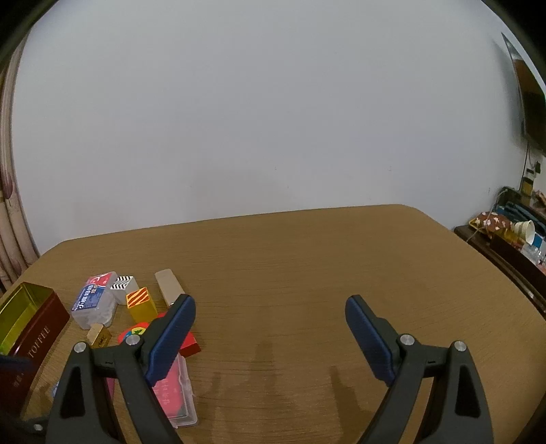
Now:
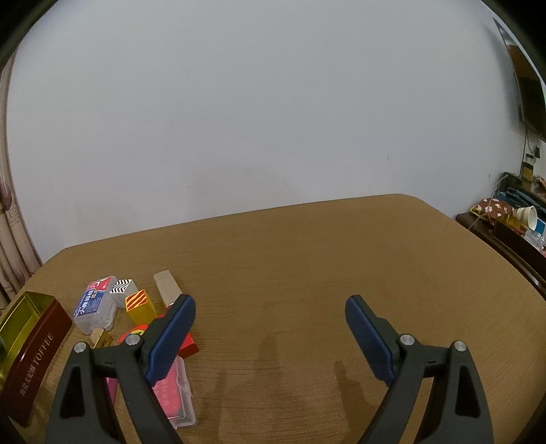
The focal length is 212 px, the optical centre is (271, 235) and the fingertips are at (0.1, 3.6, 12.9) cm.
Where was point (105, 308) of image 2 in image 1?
[104, 304]
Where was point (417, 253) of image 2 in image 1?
[416, 262]
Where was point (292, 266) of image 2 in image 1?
[294, 269]
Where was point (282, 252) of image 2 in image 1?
[284, 255]
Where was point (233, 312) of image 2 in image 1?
[233, 313]
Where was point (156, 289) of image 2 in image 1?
[157, 287]
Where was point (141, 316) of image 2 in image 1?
[142, 314]
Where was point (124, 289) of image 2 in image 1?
[125, 286]
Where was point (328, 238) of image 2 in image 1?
[329, 243]
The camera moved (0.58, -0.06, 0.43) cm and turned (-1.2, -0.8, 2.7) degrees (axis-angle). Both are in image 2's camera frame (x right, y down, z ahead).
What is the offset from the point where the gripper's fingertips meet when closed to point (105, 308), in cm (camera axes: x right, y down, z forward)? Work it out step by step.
Match in image 1: (104, 304)
Lens distortion: too large to triangulate
Depth ≈ 22.2 cm
Right of the camera ≈ -24.1 cm
Down from the camera ≈ 10.6 cm
Offset = (right, down, depth) - fingertips = (-24.1, 10.6, 22.2) - (0.1, 3.6, 12.9) = (-24.2, 7.0, 9.3) cm
Would closing now pinch that exact spot? no
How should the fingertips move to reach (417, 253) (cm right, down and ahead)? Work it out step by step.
Match in image 1: (416, 262)
Lens distortion: too large to triangulate
Depth ≈ 27.2 cm
Right of the camera ≈ 22.6 cm
Down from the camera ≈ 2.9 cm
Offset = (right, down, depth) - fingertips = (22.6, 2.9, 27.2) - (0.1, 3.6, 12.9) = (22.5, -0.7, 14.3) cm
Would closing now pinch that exact spot? no
